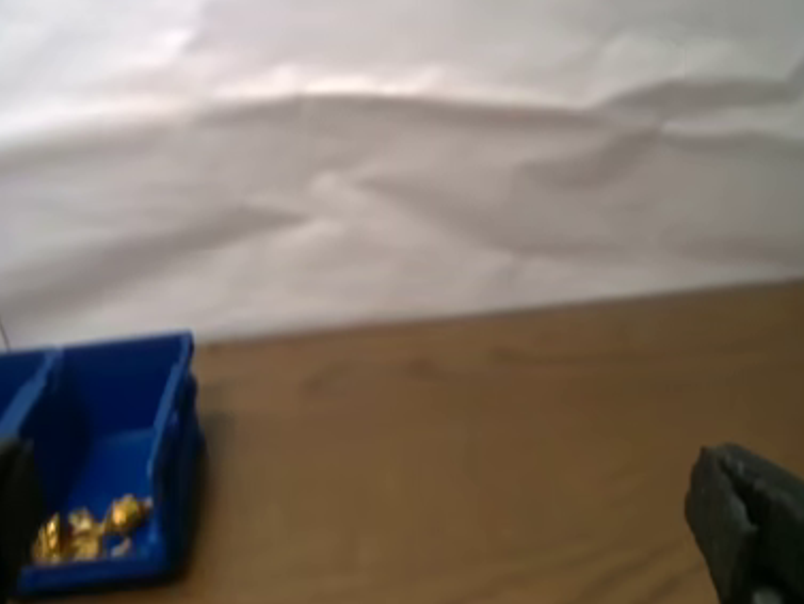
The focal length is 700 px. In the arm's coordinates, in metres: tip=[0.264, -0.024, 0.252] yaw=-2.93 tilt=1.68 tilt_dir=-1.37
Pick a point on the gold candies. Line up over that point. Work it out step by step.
Gold candies: pixel (88, 528)
Going straight down, the gripper lands: below the image
Gap right in the image: about -0.196 m
Gap up in the image: about 0.240 m
Image right, in the arm's axes = (cos(yaw), sin(yaw)) = (cos(-2.93), sin(-2.93)) = (-0.978, -0.210)
Image up, in the arm's axes = (-sin(yaw), cos(yaw)) = (0.210, -0.978)
Move = gap right * image right + gap up * image up = -0.196 * (-0.978, -0.210) + 0.240 * (0.210, -0.978) = (0.242, -0.194) m
New position = tip + move = (0.264, -0.024) + (0.242, -0.194) = (0.506, -0.218) m
Distance to move = sqrt(0.242^2 + (-0.194)^2) = 0.310 m
Lined up already (within 0.02 m)? 0.310 >= 0.02, so no
